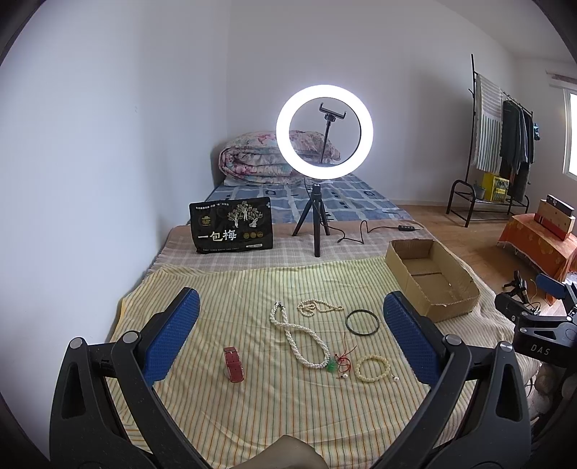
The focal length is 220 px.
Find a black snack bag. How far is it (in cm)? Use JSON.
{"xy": [221, 225], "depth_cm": 61.0}
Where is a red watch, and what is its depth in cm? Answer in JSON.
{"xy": [231, 354], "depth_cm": 28.3}
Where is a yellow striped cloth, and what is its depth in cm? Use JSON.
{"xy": [325, 401], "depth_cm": 25.5}
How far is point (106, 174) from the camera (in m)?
0.353
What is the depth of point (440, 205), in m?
2.035
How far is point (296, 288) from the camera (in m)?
0.498
